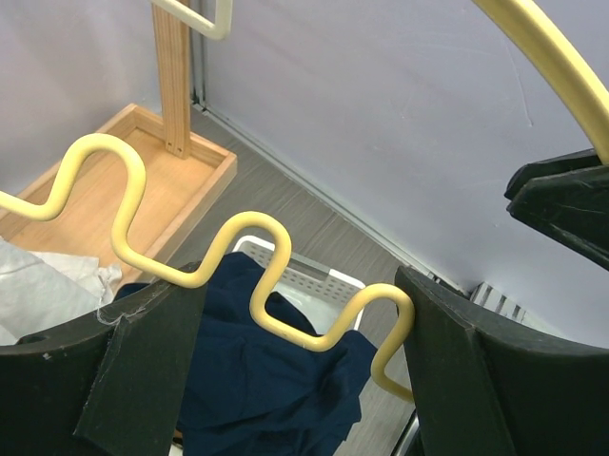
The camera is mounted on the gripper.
estimated 3D distance, the surface at (x=130, y=113) to the surface at (x=159, y=47): 21.6 cm.
the surface at (x=420, y=74) distance to camera: 52.5 cm.
camera proximity the surface at (x=483, y=356) vs the surface at (x=167, y=310): The surface at (x=483, y=356).
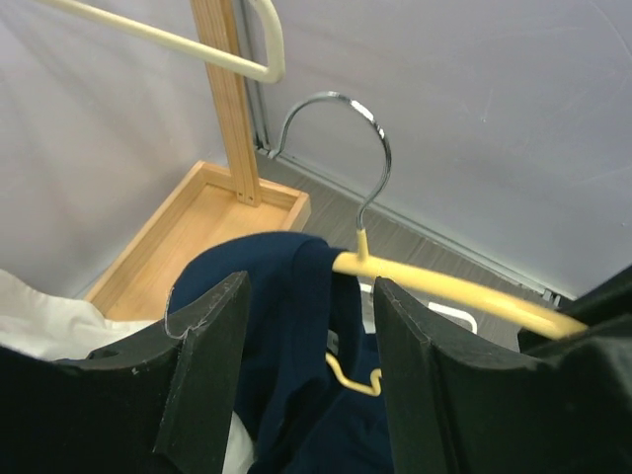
estimated 3D distance, the surface at (x=341, y=175) to the surface at (x=223, y=406): 72.2 cm.
the surface at (x=499, y=332) distance to camera: 57.6 cm.
camera proximity the surface at (x=297, y=34) vs the surface at (x=341, y=175): The surface at (x=297, y=34).
